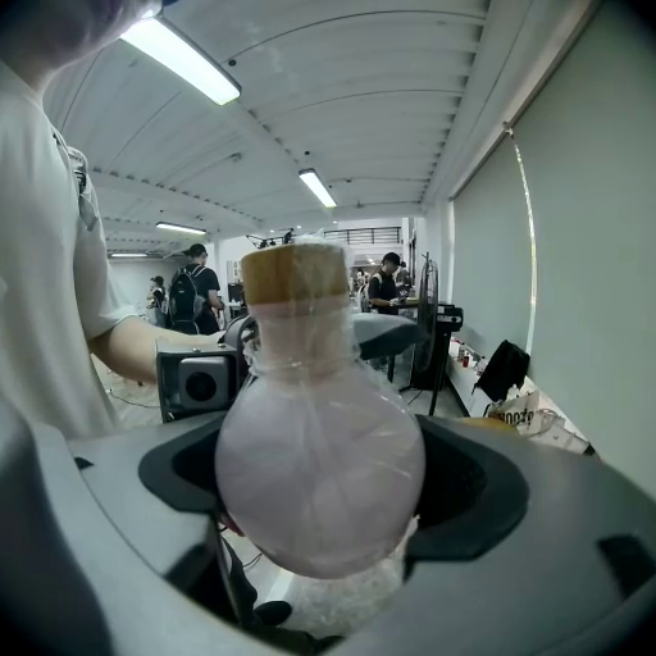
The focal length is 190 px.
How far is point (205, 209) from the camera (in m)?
3.35
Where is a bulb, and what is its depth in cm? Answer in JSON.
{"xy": [322, 459], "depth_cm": 6.5}
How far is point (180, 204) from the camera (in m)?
2.85
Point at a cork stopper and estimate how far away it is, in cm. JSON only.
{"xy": [294, 272], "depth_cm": 7.2}
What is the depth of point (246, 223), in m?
4.52
